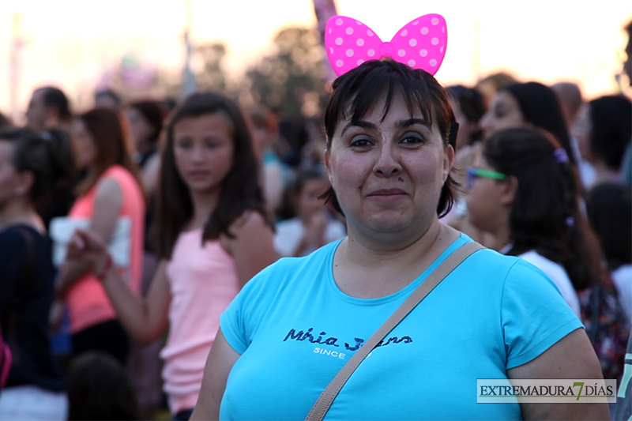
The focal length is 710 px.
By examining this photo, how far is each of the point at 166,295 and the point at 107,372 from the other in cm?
113

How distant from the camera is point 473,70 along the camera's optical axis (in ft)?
99.4

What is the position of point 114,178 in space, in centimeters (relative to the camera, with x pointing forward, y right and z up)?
(515, -146, 23)

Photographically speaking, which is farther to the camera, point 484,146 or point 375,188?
point 484,146

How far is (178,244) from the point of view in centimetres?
346

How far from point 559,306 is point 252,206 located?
6.10 feet

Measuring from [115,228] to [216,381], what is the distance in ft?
10.3

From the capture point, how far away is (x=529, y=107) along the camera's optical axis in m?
4.40

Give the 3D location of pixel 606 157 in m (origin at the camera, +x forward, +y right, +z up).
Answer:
(5.37, 2.18, 0.40)

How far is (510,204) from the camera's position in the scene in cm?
319

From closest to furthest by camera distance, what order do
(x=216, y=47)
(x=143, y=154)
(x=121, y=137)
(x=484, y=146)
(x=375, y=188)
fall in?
(x=375, y=188) → (x=484, y=146) → (x=121, y=137) → (x=143, y=154) → (x=216, y=47)

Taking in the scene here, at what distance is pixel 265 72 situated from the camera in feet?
158

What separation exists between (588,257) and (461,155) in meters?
1.62

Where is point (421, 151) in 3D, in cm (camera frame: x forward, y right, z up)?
(198, 29, 16)

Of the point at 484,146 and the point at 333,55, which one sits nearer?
the point at 333,55

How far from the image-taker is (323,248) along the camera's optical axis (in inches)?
88.9

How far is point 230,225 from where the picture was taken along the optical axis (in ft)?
10.7

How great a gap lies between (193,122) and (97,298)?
6.48 feet

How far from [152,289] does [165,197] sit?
473mm

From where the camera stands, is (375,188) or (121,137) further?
(121,137)

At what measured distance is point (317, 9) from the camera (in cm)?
558

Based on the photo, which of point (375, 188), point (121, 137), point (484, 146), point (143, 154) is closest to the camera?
point (375, 188)

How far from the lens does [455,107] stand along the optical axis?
14.7 ft
